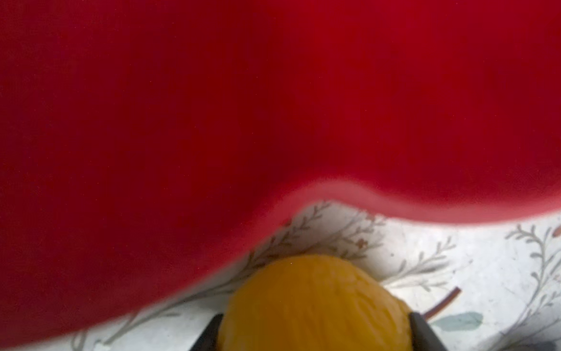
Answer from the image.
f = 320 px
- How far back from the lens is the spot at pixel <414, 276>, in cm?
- It's roughly 11.4 centimeters from the lens.
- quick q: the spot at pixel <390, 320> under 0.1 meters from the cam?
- yes
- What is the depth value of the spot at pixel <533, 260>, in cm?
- Depth: 12.0 centimeters.
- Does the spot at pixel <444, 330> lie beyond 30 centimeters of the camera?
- no
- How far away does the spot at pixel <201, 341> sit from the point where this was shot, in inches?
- About 3.4 inches.
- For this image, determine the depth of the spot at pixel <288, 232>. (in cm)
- I'd estimate 9.9 centimeters.
